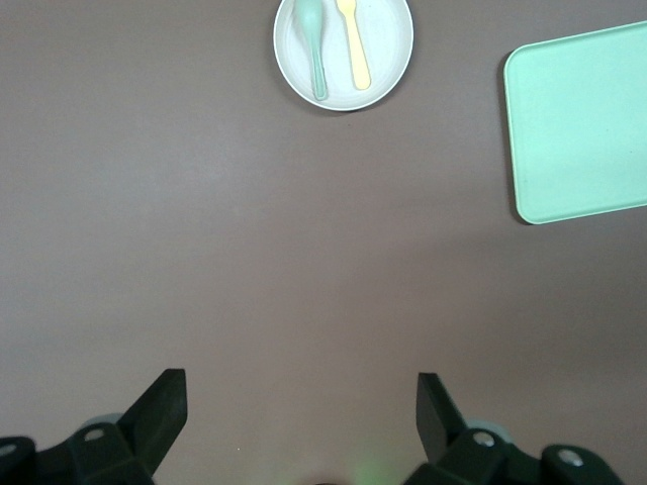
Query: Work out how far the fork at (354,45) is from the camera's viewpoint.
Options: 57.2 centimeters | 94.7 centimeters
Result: 57.2 centimeters
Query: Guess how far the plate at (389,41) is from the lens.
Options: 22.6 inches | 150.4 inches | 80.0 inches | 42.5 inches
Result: 22.6 inches
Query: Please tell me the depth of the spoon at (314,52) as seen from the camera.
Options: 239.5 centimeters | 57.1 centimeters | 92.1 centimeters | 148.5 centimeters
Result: 57.1 centimeters
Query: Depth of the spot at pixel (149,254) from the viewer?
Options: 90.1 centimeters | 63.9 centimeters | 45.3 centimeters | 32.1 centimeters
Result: 63.9 centimeters
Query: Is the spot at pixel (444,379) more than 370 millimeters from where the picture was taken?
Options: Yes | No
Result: Yes
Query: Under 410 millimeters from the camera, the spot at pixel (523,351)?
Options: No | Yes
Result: No
